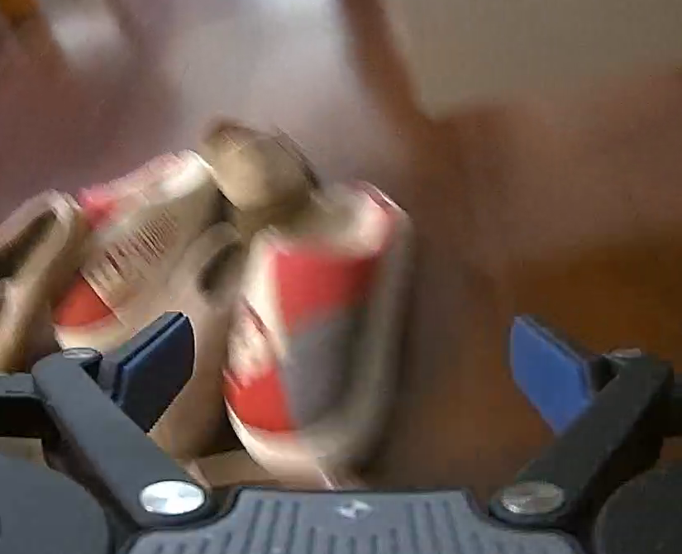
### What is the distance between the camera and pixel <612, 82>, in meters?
Approximately 0.598 meters

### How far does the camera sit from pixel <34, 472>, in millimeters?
Approximately 62 millimeters

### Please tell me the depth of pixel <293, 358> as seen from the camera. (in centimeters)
Approximately 40.8 centimeters

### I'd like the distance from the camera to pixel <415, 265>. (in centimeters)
Approximately 51.9 centimeters

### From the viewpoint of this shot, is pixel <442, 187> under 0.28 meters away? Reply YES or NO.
NO

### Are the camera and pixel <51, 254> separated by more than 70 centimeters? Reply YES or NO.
NO

